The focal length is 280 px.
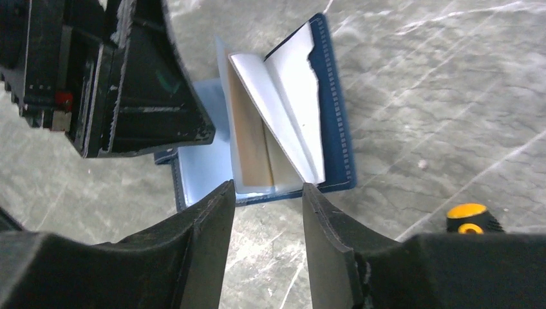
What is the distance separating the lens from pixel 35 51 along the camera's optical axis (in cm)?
11.2

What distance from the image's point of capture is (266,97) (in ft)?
0.61

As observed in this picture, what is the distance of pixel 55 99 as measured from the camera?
0.408 ft

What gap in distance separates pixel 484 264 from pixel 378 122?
180 millimetres

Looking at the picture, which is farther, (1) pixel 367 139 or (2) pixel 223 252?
(1) pixel 367 139

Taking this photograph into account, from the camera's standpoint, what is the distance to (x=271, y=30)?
22.7 cm

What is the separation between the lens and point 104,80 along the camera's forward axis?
11.5 centimetres

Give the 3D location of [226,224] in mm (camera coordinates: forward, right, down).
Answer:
(126, -23, 32)

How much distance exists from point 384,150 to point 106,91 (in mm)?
169

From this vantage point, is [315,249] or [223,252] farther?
[223,252]

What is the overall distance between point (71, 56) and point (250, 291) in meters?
0.18

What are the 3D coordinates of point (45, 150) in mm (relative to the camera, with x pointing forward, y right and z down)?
(268, -226, -3)

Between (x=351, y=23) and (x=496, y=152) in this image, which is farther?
(x=351, y=23)

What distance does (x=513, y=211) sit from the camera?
175mm

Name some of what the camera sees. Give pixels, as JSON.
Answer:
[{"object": "tan credit card", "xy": [248, 138]}]

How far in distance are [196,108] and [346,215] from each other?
11.6 cm

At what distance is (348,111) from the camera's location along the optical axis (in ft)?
0.68

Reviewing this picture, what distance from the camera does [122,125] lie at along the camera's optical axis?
139mm
